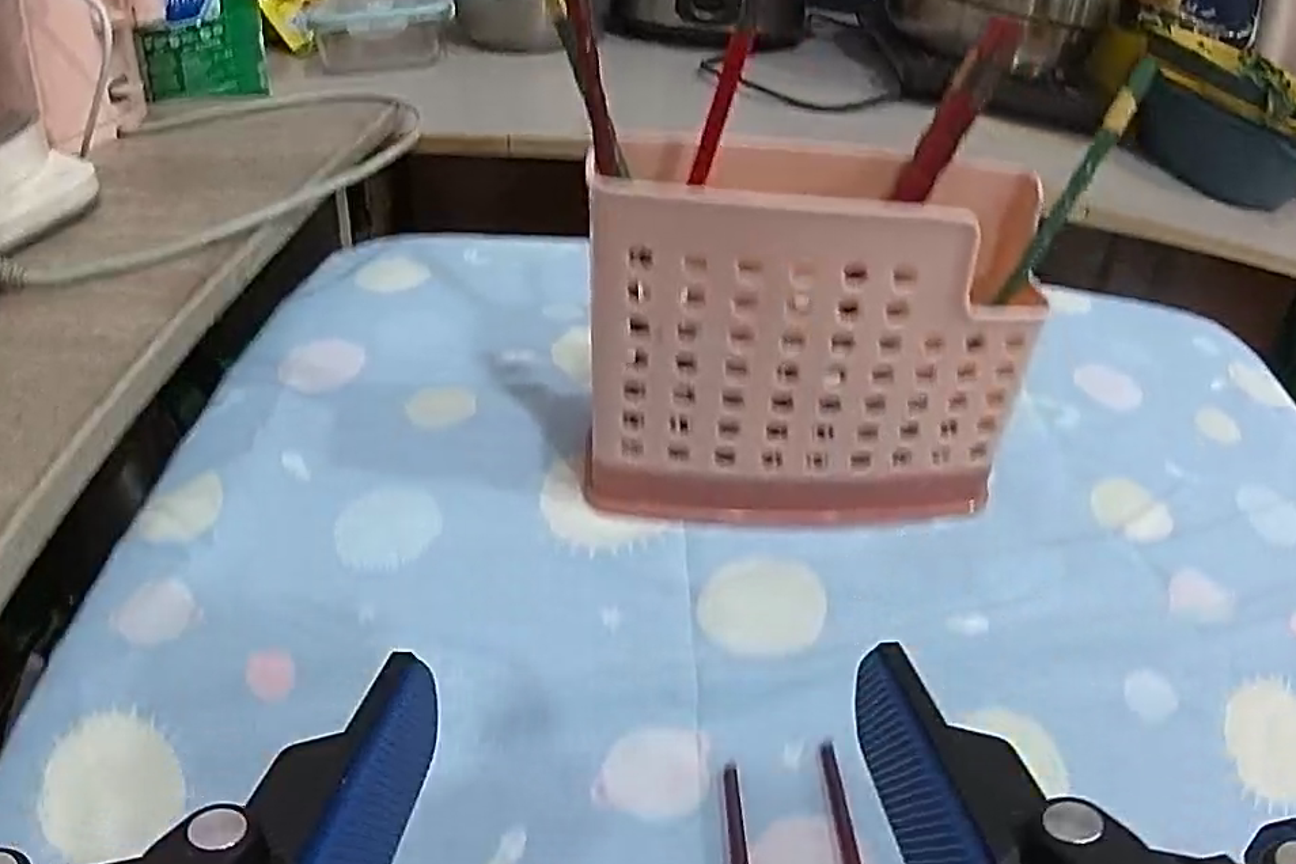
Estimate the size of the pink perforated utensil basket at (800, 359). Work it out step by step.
True size: about 15.7 cm
Opposite edges: (814, 524), (819, 149)
Apparent size = sqrt((819 - 814)^2 + (524 - 149)^2) = 375 px
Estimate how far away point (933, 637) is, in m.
0.30
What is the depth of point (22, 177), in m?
0.42
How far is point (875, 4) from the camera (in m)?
1.07
